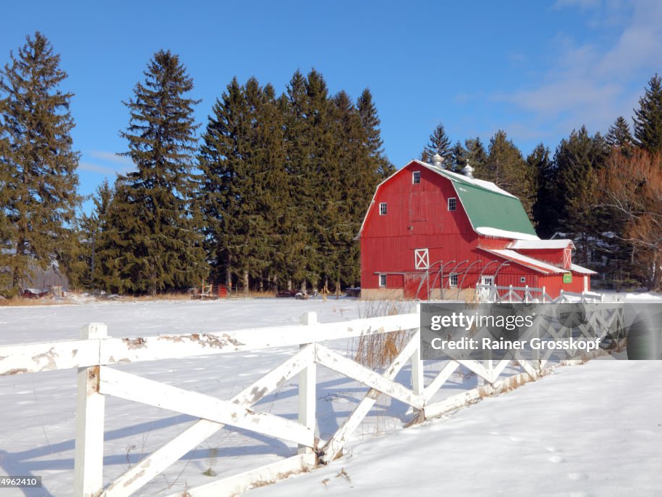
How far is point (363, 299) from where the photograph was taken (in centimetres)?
3330

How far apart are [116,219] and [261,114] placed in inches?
527

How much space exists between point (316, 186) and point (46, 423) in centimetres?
4187

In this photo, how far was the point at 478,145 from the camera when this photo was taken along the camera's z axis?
64251 mm

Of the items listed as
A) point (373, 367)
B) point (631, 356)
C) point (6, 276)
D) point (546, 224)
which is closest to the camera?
point (373, 367)

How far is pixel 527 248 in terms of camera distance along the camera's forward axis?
33.0 meters

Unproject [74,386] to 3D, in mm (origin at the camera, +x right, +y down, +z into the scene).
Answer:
(-3553, 1914, 7677)

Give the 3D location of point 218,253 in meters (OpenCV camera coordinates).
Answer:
(-8.30, 0.40, 40.67)

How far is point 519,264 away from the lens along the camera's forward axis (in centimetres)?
2874

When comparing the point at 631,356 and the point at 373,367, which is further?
the point at 631,356

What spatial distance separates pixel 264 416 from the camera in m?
3.82

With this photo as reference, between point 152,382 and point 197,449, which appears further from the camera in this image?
point 197,449

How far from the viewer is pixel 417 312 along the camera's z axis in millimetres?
5947

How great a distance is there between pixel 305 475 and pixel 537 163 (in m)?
64.5

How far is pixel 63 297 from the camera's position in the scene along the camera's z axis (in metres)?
30.9

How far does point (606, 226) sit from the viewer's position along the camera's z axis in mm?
46615

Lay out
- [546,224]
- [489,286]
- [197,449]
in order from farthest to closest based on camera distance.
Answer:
[546,224]
[489,286]
[197,449]

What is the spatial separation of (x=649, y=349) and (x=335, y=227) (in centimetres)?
3570

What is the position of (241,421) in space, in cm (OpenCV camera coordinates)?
(-59, 114, 361)

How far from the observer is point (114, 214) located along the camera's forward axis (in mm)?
36541

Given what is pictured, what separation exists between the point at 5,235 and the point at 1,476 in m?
30.0

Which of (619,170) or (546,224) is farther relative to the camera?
(546,224)

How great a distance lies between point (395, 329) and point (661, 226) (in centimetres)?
4038
